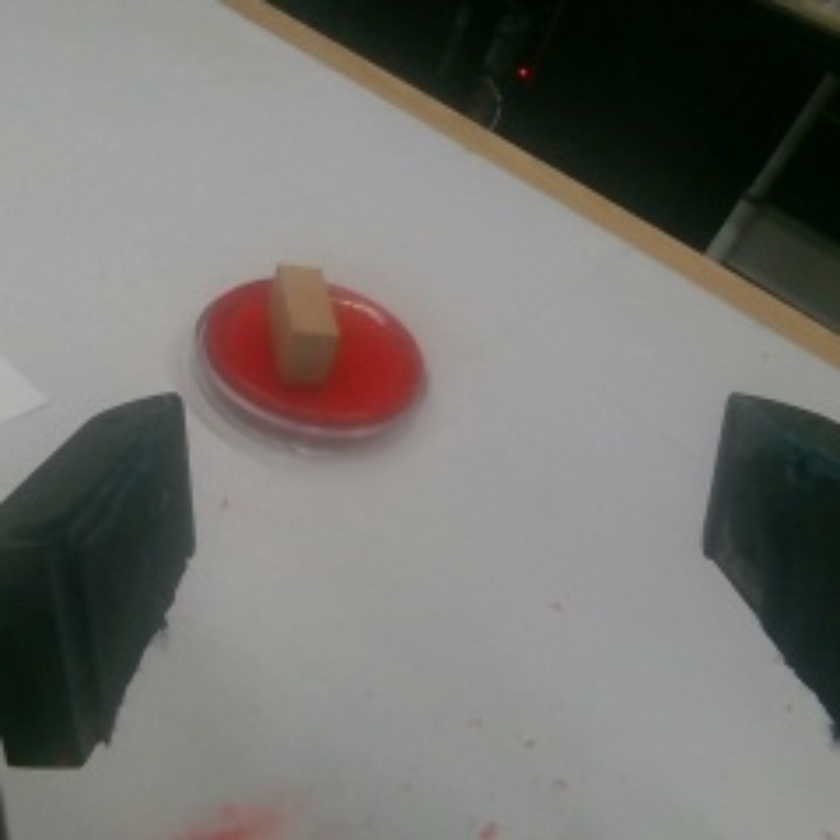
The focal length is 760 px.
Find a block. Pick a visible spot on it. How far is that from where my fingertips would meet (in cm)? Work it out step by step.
Where the fingertips would meet: at (451, 463), depth ≈ 11.2 cm
Block: at (302, 323), depth ≈ 22.7 cm
Ahead = object depth - fingertip depth = 22.7 - 11.2 = 11.5 cm
Right of the fingertips ≈ -3.5 cm
Down from the fingertips ≈ -3.5 cm
Total distance = √(ahead² + right² + down²) = √(11.5² + (-3.5)² + (-3.5)²) = 12.5 cm
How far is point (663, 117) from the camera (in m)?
1.643
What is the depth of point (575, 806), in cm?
18.1
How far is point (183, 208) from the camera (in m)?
0.326
